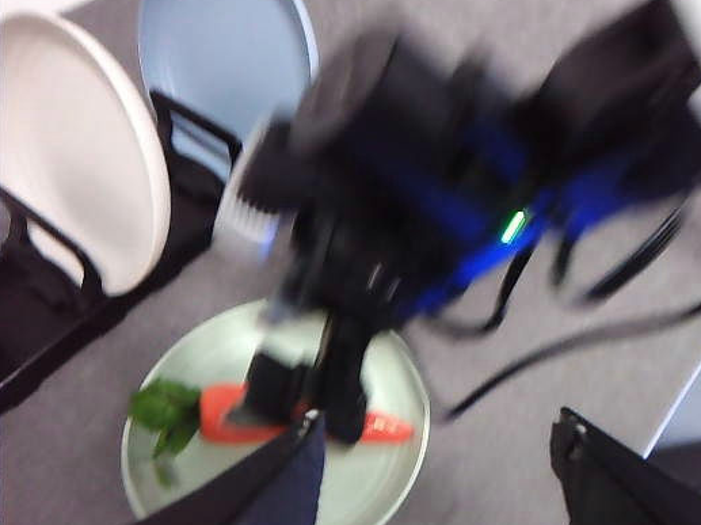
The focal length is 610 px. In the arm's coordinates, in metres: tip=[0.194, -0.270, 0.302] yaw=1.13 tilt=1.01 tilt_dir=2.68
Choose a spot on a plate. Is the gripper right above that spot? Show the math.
Plate: pixel (369, 478)
Going straight down, the gripper lands: below the picture
Offset right in the picture ≈ -0.042 m
Offset up in the picture ≈ 0.102 m
Picture right, in the arm's axes = (cos(yaw), sin(yaw)) = (cos(1.13), sin(1.13)) = (0.427, 0.904)
Picture up, in the arm's axes = (-sin(yaw), cos(yaw)) = (-0.904, 0.427)
Move = offset right · picture right + offset up · picture up = -0.042 · (0.427, 0.904) + 0.102 · (-0.904, 0.427) = (-0.110, 0.006) m
New position = tip + move = (0.194, -0.270) + (-0.110, 0.006) = (0.084, -0.264) m
Distance to move = √((-0.110)² + 0.006²) = 0.110 m
Lined up (within 0.02 m)? 0.110 ≥ 0.02, so no
